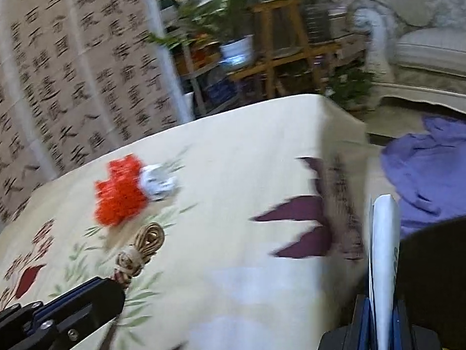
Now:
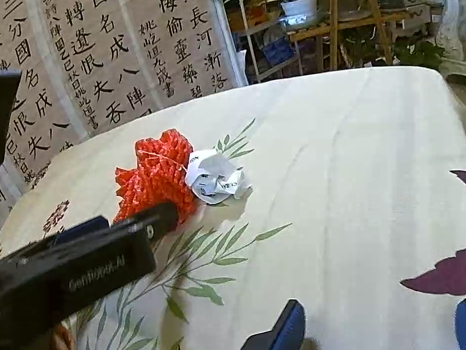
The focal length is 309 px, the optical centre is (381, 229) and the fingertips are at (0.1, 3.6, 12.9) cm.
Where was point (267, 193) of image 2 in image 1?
[190, 189]
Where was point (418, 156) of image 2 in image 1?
[280, 152]
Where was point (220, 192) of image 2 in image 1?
[161, 190]
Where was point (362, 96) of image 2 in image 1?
[257, 120]
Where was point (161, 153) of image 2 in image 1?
[125, 168]
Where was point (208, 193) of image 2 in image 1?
[154, 193]
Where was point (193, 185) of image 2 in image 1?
[144, 187]
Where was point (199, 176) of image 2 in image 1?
[148, 181]
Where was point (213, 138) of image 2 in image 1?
[158, 162]
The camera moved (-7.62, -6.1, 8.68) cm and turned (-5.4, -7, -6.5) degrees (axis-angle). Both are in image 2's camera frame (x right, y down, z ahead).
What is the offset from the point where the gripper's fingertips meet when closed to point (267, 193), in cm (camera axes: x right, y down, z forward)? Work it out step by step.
In image 1: (190, 189)
Lens distortion: too large to triangulate
Depth ≈ 18.6 cm
Right of the camera ≈ -7.2 cm
Down from the camera ≈ -2.3 cm
Offset = (right, down, depth) - fingertips = (-7.2, -2.3, 18.6) - (0.1, 3.6, 12.9) = (-7.3, -5.9, 5.7) cm
Between the fingers? no
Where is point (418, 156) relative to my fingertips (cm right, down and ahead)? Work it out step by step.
In image 1: (280, 152)
Lens distortion: too large to triangulate
Depth ≈ 19.5 cm
Right of the camera = (x - centre x) × depth / focal length = (418 - 381) × 19.5 / 309 = 2.3 cm
Down from the camera = (y - centre y) × depth / focal length = (156 - 229) × 19.5 / 309 = -4.6 cm
Offset = (right, down, depth) - fingertips = (2.3, -4.6, 19.5) - (0.1, 3.6, 12.9) = (2.2, -8.2, 6.6) cm
Between the fingers? no
